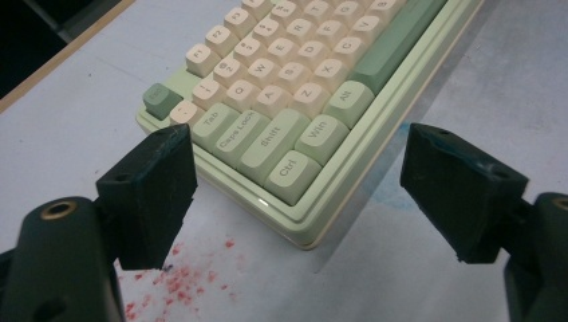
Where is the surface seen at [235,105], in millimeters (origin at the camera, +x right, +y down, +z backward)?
(-28, -31, -163)

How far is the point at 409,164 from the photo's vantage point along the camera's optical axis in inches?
4.00

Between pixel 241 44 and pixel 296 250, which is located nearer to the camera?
pixel 296 250

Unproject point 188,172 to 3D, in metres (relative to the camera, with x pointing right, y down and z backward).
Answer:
(-0.033, 0.004, -0.100)

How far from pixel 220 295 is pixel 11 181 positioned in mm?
228

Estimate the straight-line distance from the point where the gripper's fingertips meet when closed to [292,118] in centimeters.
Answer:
3.9

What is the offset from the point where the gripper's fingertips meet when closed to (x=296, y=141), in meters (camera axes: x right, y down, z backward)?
(0.001, -0.005, -0.032)

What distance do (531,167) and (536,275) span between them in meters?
0.088

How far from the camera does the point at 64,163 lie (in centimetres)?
23.4

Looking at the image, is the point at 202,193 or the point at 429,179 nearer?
the point at 429,179

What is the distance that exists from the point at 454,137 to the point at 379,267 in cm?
6.4

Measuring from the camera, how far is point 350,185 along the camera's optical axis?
0.137 metres

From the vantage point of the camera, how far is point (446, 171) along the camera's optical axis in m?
0.084

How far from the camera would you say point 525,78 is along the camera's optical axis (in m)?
0.149

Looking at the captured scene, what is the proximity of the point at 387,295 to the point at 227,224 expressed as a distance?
86mm

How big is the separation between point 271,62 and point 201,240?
108 millimetres

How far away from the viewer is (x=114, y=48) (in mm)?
317

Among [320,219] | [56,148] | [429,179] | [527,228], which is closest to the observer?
[527,228]

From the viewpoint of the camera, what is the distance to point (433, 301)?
0.112 metres

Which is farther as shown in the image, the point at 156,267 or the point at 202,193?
the point at 202,193

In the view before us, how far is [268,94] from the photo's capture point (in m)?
0.157

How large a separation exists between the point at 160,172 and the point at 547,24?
214mm

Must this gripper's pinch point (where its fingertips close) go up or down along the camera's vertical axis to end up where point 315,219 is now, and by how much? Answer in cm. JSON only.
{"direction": "down", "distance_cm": 2.9}

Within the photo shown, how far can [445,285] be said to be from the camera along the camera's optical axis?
0.113 m

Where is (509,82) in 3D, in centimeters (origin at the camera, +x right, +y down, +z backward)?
(11.8, -4.1, -15.1)

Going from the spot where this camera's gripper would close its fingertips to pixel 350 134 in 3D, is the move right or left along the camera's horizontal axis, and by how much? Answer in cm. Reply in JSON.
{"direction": "right", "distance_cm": 2.6}

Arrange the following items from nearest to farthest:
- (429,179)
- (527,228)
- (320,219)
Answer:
(527,228) → (429,179) → (320,219)
